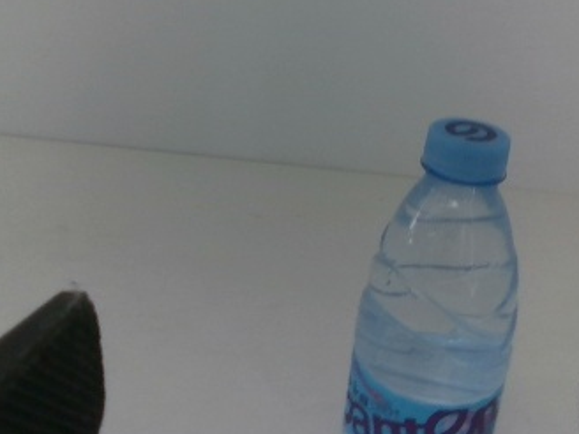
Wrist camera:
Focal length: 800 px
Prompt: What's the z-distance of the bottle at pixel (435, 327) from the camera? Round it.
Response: 31 centimetres

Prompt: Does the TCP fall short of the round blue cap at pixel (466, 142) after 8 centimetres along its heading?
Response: yes

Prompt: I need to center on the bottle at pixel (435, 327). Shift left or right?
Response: right

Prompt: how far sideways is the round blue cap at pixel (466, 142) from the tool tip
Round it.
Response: right 5 centimetres

